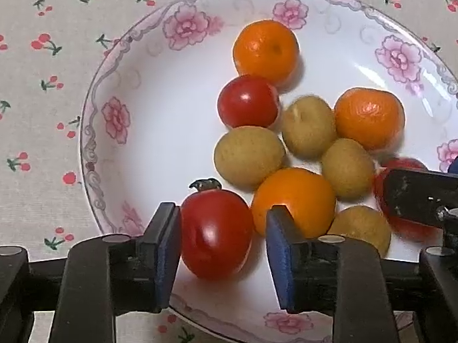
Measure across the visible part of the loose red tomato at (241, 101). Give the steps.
Actual span ≈ 2.8 cm
Edges: (217, 101), (279, 101)
Span in pixels = 279 − 217 = 62 px
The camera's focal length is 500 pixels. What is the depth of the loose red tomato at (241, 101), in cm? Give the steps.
Distance from the camera = focal length × actual span / span in pixels = 500 × 2.8 / 62 = 22.6 cm
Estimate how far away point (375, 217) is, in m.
0.197
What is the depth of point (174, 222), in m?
0.136
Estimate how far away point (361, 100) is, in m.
0.225
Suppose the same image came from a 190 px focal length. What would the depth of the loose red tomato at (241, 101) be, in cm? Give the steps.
Distance from the camera = focal length × actual span / span in pixels = 190 × 2.8 / 62 = 8.6 cm
